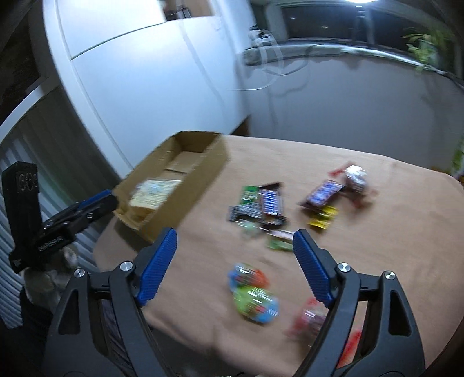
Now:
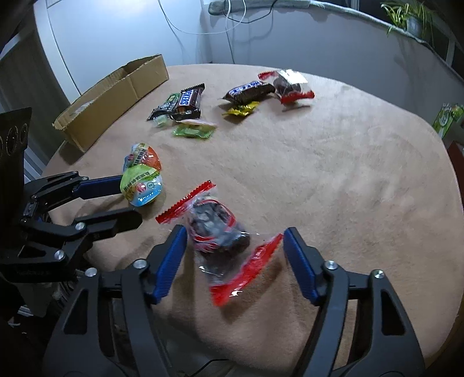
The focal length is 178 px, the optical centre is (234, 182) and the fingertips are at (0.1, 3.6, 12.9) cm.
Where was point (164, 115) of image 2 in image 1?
[251, 222]
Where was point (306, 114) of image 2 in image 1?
[372, 214]
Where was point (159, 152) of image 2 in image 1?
[264, 268]
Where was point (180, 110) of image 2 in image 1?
[268, 218]
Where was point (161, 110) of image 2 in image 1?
[246, 214]
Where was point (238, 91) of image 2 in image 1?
[318, 198]
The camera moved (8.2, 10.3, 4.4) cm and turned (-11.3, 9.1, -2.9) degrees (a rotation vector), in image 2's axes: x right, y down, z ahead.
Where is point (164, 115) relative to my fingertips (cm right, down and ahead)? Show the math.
Match in image 1: (251, 222)
Lens distortion: too large to triangulate
Depth by eye ≈ 22.3 cm
Right of the camera ≈ -9.8 cm
Down from the camera ≈ -9.4 cm
Offset = (right, down, depth) − fingertips = (-9.8, -9.4, 22.3) − (0.1, 3.6, 12.9) = (-9.9, -13.0, 9.4) cm
Between the fingers? no
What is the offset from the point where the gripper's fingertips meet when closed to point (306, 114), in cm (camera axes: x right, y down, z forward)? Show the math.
Match in image 1: (372, 214)
Lens distortion: too large to triangulate
Depth by eye ≈ 20.7 cm
Right of the camera ≈ 9.4 cm
Down from the camera ≈ -8.9 cm
Offset = (right, down, depth) − fingertips = (9.4, -8.9, 20.7) − (0.1, 3.6, 12.9) = (9.3, -12.5, 7.8) cm
Between the fingers? no
